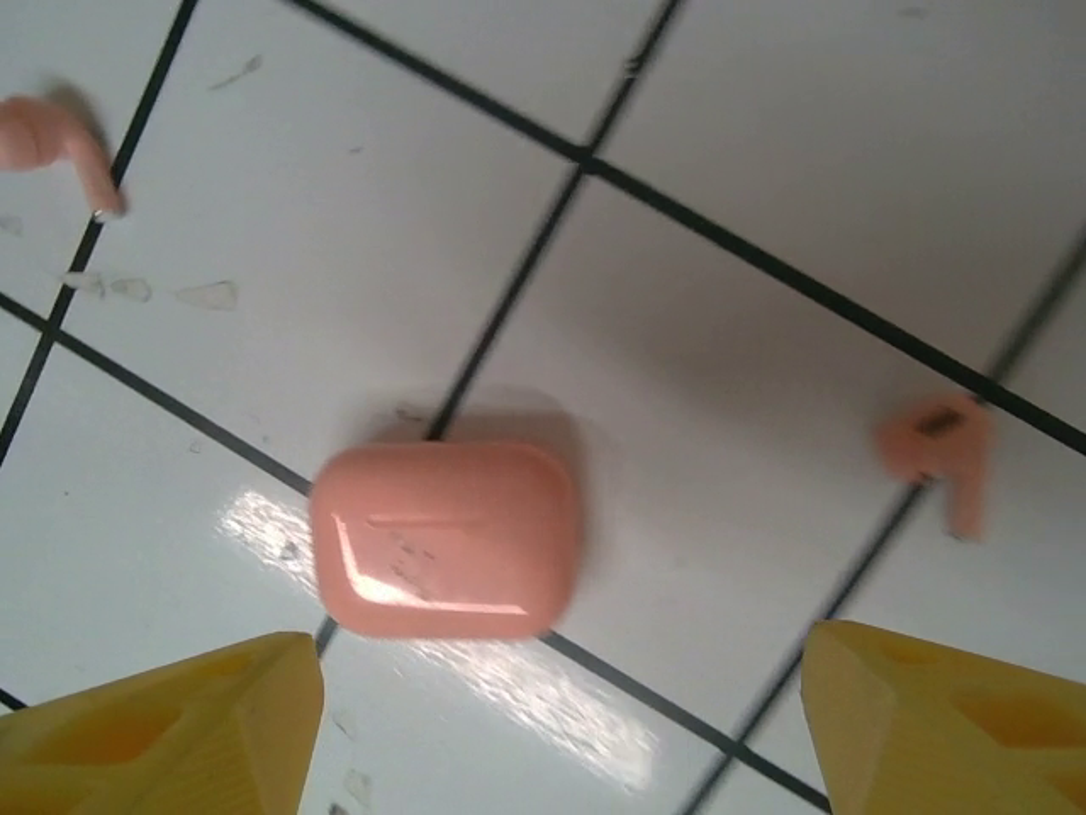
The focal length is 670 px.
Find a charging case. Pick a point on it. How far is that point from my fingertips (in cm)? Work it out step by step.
Where the fingertips would meet: at (557, 662), depth ≈ 9.3 cm
Charging case: at (447, 539), depth ≈ 14.0 cm
Forward = object depth − fingertip depth = 14.0 − 9.3 = 4.7 cm
Right of the fingertips ≈ -2.2 cm
Down from the fingertips ≈ -0.8 cm
Straight-line distance = √(forward² + right² + down²) = √(4.7² + (-2.2)² + (-0.8)²) = 5.3 cm
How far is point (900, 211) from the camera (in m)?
0.140
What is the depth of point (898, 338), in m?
0.143
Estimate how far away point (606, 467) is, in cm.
15.5
